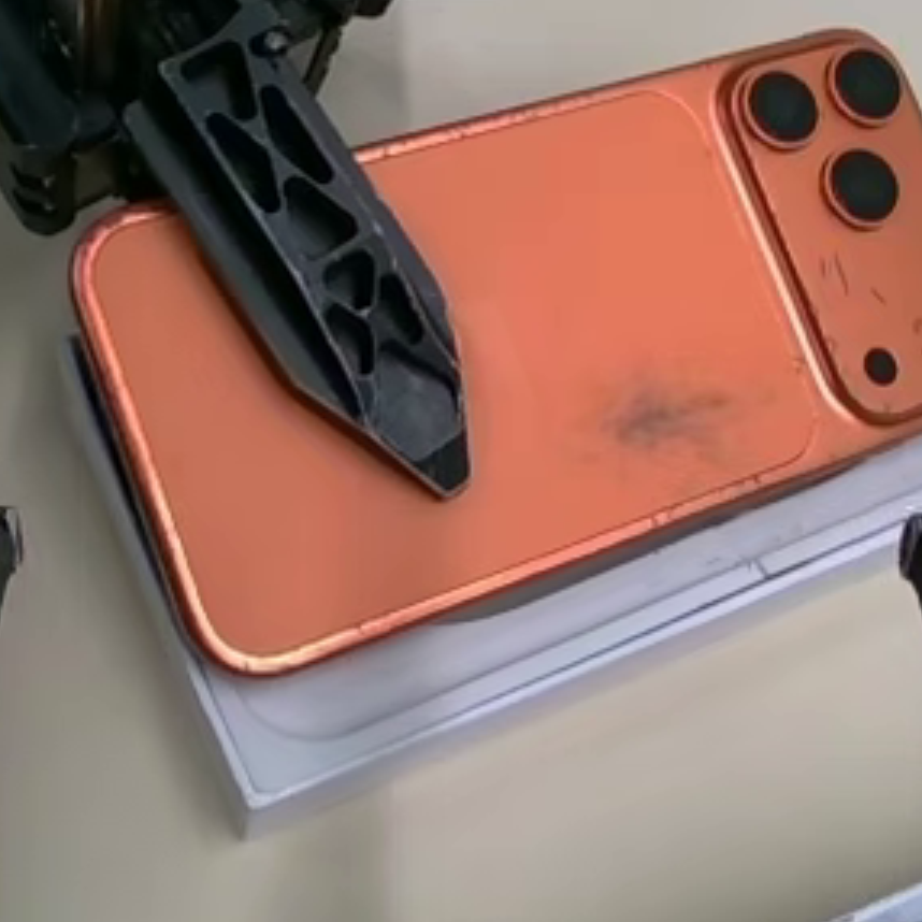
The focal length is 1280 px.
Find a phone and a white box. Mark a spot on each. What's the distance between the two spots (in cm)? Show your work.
Phone: at (717, 278), depth ≈ 22.6 cm
White box: at (314, 733), depth ≈ 22.1 cm
Difference across the image ≈ 10.7 cm
Depth difference = 22.6 − 22.1 = 0.5 cm
Distance = √(difference across the image² + depth difference²) = √(10.7² + 0.5²) = 10.7 cm
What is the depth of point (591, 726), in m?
0.232
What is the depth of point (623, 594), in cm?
24.1
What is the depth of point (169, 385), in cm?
20.0
